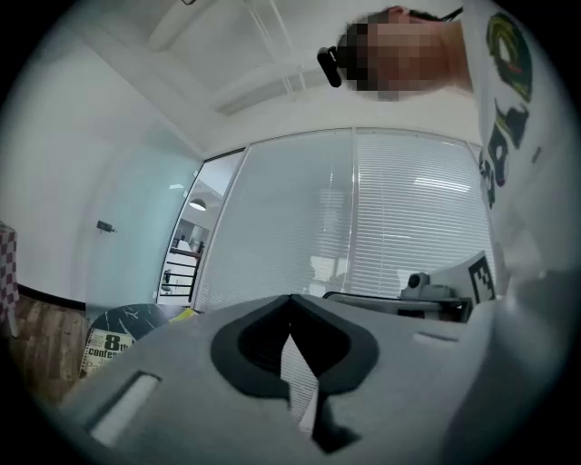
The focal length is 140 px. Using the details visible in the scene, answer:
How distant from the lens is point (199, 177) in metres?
1.736

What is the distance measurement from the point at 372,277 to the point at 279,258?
0.533m

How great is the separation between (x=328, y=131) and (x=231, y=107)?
6.797 ft

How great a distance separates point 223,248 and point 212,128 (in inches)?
84.23

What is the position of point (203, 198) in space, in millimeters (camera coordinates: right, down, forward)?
(-2550, -933, 3605)

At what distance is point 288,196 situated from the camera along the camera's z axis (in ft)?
3.126

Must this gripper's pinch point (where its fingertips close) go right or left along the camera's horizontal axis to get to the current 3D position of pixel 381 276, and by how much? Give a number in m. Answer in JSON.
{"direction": "right", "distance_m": 0.450}

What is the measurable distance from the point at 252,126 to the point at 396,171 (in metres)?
1.722

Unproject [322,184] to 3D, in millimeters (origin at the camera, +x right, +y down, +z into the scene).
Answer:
(220, -306, 888)

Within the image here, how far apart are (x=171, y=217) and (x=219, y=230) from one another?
0.983 metres

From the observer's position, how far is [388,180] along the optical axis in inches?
28.66

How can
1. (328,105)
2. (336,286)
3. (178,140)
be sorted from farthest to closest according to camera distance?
(178,140)
(328,105)
(336,286)

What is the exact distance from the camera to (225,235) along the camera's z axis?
1.046m

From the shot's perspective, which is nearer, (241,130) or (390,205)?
(390,205)

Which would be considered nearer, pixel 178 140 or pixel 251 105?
pixel 178 140

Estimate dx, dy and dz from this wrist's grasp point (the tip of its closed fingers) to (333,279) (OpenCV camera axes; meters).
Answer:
(0.220, 0.207, 0.570)

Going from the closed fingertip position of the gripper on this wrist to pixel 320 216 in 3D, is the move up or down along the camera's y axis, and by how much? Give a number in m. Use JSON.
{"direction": "up", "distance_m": 0.135}

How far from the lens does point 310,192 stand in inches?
35.48

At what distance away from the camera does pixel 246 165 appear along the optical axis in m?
1.260

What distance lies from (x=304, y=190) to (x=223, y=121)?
7.797 feet

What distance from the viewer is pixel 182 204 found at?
154.8 centimetres

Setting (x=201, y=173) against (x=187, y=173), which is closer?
(x=187, y=173)

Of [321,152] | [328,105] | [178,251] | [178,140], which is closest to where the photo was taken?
[321,152]

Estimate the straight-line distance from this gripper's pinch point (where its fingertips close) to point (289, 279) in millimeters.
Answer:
691

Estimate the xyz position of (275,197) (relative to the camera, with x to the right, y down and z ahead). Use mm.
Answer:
(-108, -240, 989)

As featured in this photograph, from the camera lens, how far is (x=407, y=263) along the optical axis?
561 millimetres

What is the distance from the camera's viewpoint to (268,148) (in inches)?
48.75
